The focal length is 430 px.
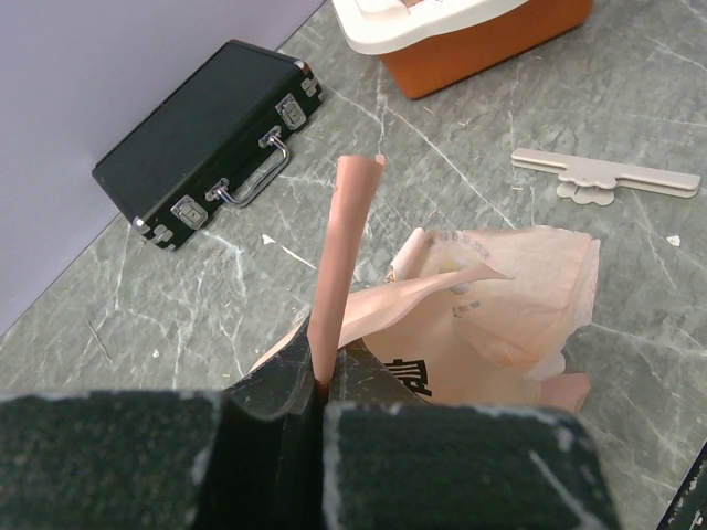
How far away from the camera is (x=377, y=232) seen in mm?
445

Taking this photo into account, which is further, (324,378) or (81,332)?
(81,332)

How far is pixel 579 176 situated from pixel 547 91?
131mm

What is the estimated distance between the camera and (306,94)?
0.565m

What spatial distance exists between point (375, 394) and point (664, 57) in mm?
503

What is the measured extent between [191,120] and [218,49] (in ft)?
0.580

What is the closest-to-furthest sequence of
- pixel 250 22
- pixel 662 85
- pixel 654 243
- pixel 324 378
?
pixel 324 378, pixel 654 243, pixel 662 85, pixel 250 22

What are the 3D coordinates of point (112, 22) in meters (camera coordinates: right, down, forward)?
(-0.319, -0.326, 0.568)

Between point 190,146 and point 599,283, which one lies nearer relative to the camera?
point 599,283

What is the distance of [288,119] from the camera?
56.0 centimetres

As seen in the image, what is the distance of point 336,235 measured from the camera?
3.44 inches

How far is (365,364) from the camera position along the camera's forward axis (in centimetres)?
9.5

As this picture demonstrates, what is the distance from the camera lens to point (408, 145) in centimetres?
49.0

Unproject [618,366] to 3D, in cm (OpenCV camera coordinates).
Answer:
(18.7, 6.9, 30.1)

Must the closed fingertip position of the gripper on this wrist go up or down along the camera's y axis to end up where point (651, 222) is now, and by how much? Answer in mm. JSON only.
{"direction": "up", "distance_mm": 54}

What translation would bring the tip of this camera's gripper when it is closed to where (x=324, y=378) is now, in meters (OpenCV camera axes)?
(0.000, 0.005, -0.060)

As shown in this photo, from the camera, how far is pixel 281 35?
2.448ft

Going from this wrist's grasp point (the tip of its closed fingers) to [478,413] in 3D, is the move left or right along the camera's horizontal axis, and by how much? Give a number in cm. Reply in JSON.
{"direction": "right", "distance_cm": 1.6}

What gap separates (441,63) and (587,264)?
0.353m

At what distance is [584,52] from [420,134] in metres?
0.192

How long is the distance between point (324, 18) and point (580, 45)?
426mm

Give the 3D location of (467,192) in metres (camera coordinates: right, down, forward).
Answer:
(0.114, -0.074, 0.425)

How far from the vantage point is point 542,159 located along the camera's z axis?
0.401 m

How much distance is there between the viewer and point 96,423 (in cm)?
3.3

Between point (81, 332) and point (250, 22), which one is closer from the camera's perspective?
point (81, 332)

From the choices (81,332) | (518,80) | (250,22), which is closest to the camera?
(518,80)

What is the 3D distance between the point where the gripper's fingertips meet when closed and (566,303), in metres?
0.116
